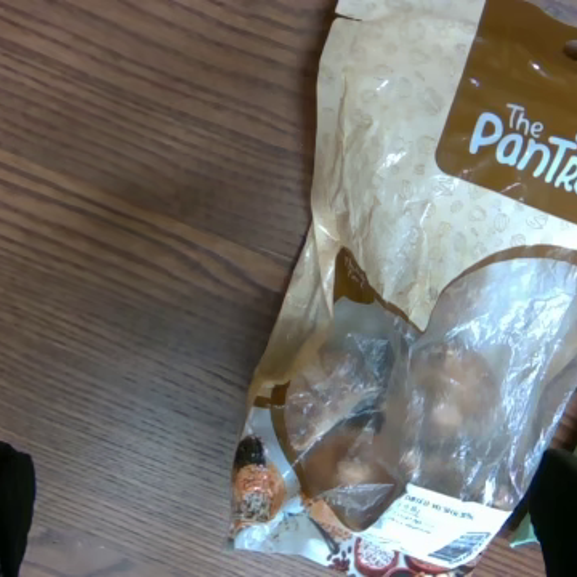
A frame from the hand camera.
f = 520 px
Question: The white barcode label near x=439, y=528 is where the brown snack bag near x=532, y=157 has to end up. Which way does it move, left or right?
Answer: left

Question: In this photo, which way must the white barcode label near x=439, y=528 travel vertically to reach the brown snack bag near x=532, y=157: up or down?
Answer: up

